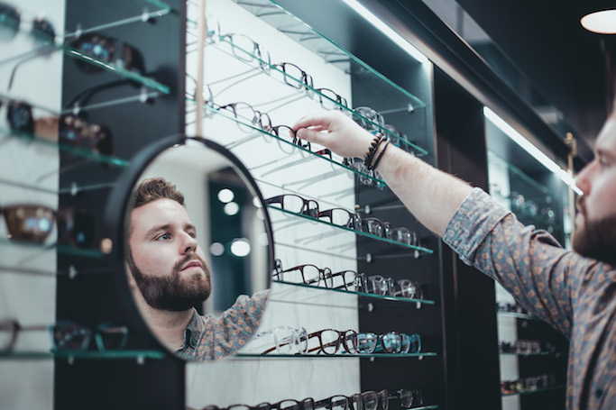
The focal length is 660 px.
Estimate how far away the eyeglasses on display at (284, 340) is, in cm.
235.7
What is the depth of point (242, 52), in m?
2.342
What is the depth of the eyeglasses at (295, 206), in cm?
247.1
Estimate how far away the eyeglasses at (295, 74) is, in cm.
253.1
